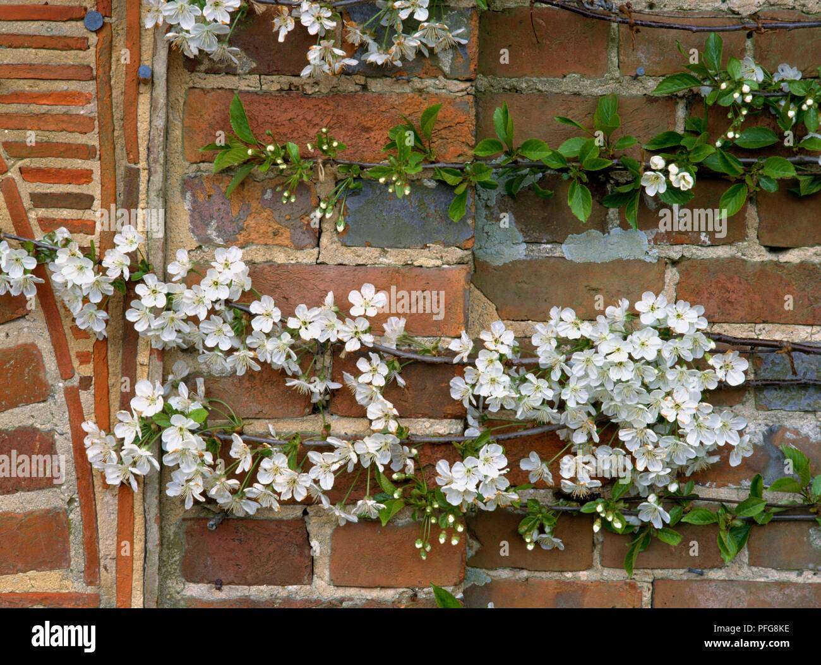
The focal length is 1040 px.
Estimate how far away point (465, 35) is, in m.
0.83
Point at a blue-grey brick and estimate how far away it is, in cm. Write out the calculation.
Position in the image: (405, 218)
Edge pixels: (348, 216), (471, 219)
Size in the image = √((471 - 348)² + (219 - 216)²) = 123 px
Actual size ≈ 9.9 cm
Distance from the camera = focal length × actual size / size in the image = 1040 × 9.9 / 123 = 83.7 cm
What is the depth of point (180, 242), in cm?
83.9
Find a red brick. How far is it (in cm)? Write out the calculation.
Position in the image: (331, 114)
Edge pixels: (184, 117), (473, 123)
Size in the image = √((473 - 184)² + (123 - 117)²) = 289 px
Actual size ≈ 23.2 cm
Distance from the camera = focal length × actual size / size in the image = 1040 × 23.2 / 289 = 83.5 cm
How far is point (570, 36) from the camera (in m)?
0.88
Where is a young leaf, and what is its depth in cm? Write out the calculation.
Position in the image: (240, 120)
Edge pixels: (234, 93), (252, 144)
Size in the image = √((252 - 234)² + (144 - 93)²) = 54 px
Actual size ≈ 4.3 cm
Distance from the camera = focal length × actual size / size in the image = 1040 × 4.3 / 54 = 82.8 cm
